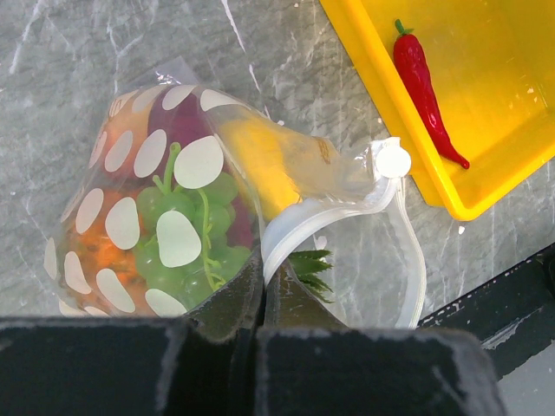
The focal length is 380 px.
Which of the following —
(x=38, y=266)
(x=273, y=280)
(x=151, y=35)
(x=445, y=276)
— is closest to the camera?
(x=273, y=280)

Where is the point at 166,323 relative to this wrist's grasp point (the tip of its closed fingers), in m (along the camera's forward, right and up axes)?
(-0.114, -0.008, 0.007)

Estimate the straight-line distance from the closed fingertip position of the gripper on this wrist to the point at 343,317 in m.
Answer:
0.266

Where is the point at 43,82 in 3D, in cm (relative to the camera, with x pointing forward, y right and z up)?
(31.4, -19.4, 10.4)

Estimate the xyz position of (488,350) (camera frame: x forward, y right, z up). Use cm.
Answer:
(43.3, 25.1, -16.9)

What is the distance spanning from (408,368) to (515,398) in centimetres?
54.7

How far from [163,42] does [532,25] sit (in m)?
0.412

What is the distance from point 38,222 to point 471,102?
460 mm

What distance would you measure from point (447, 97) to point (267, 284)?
399 millimetres

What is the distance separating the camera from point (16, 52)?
0.308 meters

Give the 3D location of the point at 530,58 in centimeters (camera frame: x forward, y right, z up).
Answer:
(44.4, 30.8, 18.2)

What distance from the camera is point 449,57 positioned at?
16.57 inches

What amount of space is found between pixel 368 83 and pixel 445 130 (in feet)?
0.321

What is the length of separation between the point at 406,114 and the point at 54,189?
313 mm

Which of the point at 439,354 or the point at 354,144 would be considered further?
the point at 354,144

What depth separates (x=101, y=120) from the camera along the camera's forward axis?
326 mm

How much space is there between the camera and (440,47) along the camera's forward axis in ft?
1.369

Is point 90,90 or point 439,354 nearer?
point 439,354

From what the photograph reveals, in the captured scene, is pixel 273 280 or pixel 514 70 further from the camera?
pixel 514 70

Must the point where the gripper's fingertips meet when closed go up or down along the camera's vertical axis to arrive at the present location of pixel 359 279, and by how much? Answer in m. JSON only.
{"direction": "down", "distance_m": 0.057}

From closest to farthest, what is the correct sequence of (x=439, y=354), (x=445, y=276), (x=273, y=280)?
(x=439, y=354) → (x=273, y=280) → (x=445, y=276)

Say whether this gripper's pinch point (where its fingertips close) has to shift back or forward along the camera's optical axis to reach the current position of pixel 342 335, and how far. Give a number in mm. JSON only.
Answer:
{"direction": "back", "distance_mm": 116}

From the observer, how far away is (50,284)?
31.5 cm

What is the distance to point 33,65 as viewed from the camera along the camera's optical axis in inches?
12.28

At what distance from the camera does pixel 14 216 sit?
308mm

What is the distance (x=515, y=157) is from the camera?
40.2 centimetres

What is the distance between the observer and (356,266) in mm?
391
